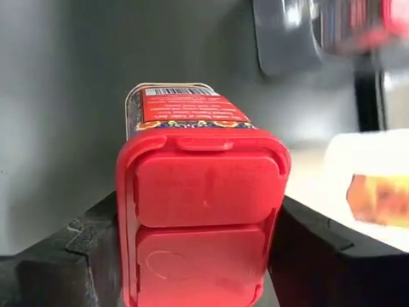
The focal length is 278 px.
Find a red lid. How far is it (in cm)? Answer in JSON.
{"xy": [199, 183], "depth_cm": 7.1}
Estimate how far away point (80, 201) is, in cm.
24.2
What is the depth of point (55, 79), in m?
0.241
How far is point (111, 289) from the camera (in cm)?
7.7
